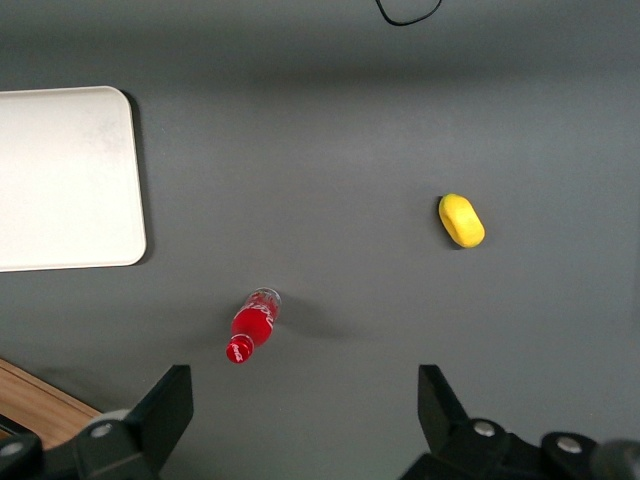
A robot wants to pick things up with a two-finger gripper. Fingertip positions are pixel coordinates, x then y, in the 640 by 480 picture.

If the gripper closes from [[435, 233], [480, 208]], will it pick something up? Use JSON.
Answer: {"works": true}

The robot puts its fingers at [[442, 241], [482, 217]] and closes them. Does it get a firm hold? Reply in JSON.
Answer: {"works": true}

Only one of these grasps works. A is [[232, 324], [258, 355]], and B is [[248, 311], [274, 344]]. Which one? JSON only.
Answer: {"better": "A", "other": "misses"}

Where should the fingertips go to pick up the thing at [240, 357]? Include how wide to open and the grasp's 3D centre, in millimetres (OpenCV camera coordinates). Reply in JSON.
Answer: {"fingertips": [[224, 333], [261, 351]], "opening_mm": 49, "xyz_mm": [-97, 122, 461]}

